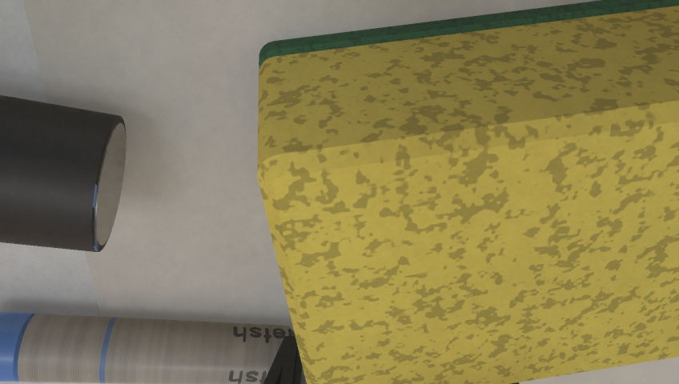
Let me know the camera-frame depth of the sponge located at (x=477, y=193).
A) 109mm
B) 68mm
B) 68mm
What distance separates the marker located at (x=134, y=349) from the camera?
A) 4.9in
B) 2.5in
A) 4.9in
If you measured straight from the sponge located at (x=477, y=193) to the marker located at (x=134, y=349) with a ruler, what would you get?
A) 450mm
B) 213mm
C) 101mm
C) 101mm
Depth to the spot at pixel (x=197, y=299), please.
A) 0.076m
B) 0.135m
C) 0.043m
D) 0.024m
B) 0.135m
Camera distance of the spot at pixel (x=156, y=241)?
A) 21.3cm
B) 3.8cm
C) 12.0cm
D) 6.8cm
C) 12.0cm
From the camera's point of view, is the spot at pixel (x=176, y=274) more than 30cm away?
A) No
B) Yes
A) No
